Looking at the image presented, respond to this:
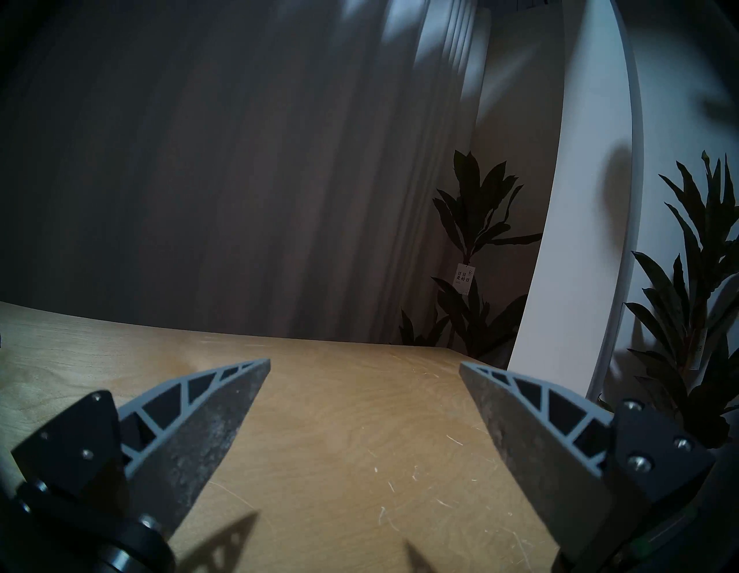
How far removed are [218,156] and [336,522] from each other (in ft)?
3.20

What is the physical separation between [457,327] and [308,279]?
25.29 inches

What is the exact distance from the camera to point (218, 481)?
15.1cm

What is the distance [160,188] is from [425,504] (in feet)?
3.14

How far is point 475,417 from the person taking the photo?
36.7cm

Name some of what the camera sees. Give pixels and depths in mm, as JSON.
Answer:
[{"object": "white paper card", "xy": [464, 276], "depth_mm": 1209}]

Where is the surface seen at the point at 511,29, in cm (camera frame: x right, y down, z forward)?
(99.7, -174.4, 153.6)

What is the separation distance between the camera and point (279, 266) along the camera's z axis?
3.276 feet

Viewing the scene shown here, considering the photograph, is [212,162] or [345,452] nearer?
[345,452]

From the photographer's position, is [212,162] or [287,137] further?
[287,137]

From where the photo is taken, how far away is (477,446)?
0.928ft

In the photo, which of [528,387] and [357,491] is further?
[357,491]

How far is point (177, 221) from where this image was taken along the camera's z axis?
31.13 inches

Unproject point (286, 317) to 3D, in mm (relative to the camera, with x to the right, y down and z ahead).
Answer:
(-291, 120, 1026)

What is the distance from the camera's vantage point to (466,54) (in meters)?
1.42

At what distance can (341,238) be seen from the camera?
111.5 centimetres

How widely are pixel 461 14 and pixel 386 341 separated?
1.91 meters

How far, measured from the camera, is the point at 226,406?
8.2 centimetres
